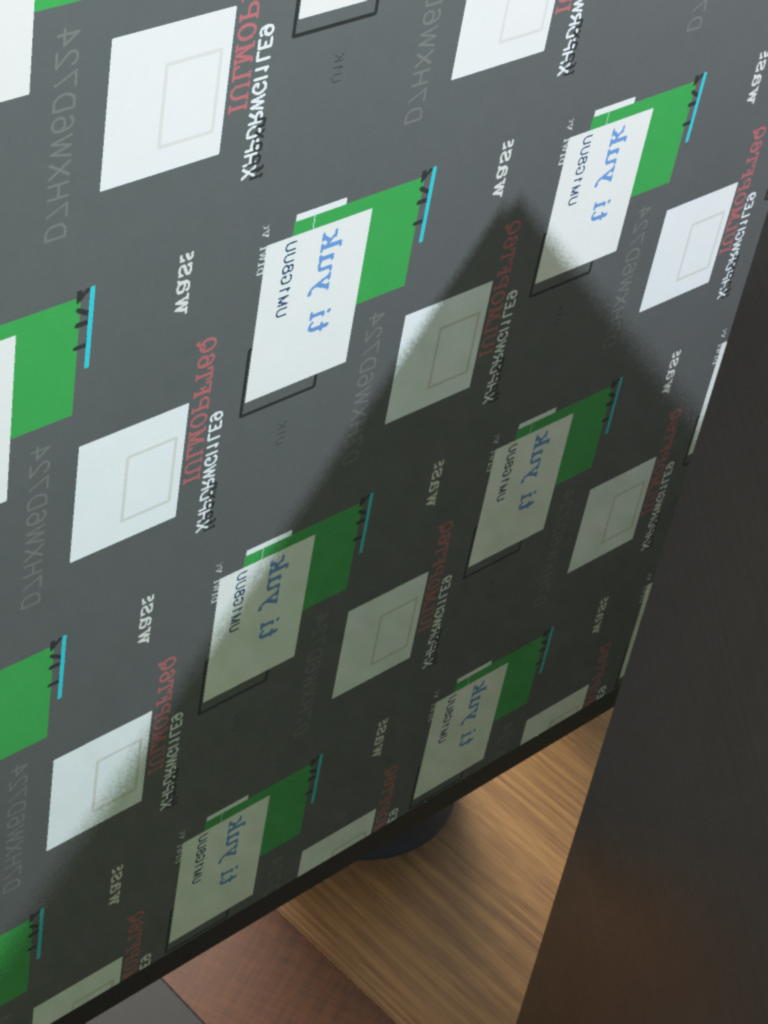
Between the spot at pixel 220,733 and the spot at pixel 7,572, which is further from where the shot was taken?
The spot at pixel 220,733.

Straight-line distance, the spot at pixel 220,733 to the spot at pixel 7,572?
0.118 m.

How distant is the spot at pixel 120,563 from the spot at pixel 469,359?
0.112 m.

